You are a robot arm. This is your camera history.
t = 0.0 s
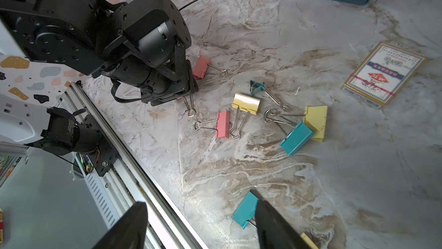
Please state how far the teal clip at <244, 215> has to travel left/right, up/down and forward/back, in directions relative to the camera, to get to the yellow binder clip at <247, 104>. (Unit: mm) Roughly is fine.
right by 20 millimeters, then up by 171 millimeters, then forward by 53 millimeters

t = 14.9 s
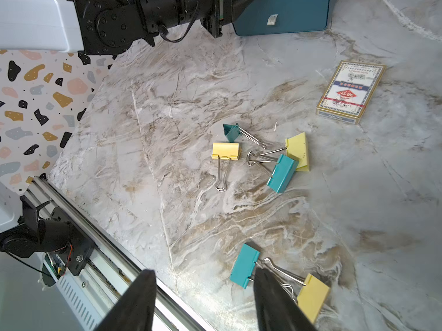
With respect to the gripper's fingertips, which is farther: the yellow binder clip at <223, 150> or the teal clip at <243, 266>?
the yellow binder clip

